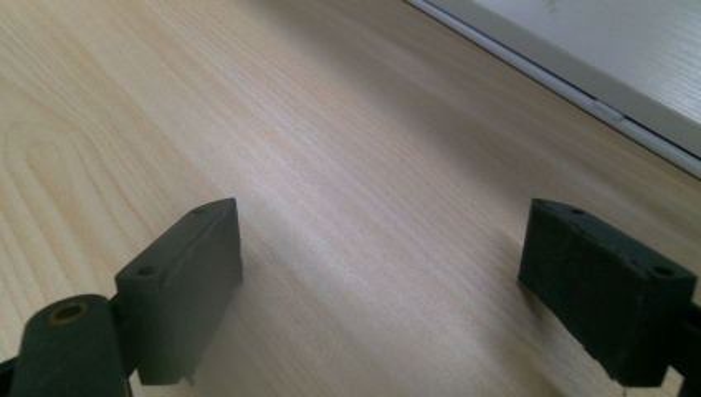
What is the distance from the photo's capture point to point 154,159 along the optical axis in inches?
4.70

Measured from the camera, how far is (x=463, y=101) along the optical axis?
0.132m

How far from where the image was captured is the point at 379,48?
146mm

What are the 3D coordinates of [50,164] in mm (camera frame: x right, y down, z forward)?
(-99, -11, 118)

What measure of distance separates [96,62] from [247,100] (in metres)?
0.066

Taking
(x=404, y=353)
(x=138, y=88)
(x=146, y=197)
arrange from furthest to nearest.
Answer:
(x=138, y=88), (x=146, y=197), (x=404, y=353)

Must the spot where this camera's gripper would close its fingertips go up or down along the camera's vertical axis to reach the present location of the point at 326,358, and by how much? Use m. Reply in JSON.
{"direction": "down", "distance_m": 0.034}

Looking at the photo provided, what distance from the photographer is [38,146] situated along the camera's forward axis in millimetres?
122

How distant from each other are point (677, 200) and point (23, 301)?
0.192 m

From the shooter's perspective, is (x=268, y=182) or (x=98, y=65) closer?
(x=268, y=182)

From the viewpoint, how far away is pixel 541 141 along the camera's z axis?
0.123 metres

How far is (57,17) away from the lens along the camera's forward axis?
6.13 inches

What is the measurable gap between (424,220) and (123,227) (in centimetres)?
9.1

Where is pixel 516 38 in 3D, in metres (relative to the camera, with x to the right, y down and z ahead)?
(0.060, -0.057, 0.129)

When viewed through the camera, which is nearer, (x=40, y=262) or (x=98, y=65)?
(x=40, y=262)

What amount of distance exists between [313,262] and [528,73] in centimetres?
10.6

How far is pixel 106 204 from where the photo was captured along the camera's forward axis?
0.111m

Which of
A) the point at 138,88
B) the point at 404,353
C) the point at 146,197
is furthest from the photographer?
the point at 138,88

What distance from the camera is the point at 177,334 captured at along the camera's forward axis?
62 mm

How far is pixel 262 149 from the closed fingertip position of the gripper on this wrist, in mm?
46

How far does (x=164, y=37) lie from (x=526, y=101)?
147 millimetres

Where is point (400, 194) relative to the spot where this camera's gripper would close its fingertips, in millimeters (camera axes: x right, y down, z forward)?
(7, -8, 1)

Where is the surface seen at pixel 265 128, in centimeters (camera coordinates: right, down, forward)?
(-3.0, -2.4, 12.6)

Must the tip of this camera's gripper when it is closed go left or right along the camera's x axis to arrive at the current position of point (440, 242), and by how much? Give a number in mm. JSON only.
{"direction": "right", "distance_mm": 18}

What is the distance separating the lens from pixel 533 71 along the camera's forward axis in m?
0.132

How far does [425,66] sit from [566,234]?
0.295ft

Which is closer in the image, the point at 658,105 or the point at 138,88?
the point at 658,105
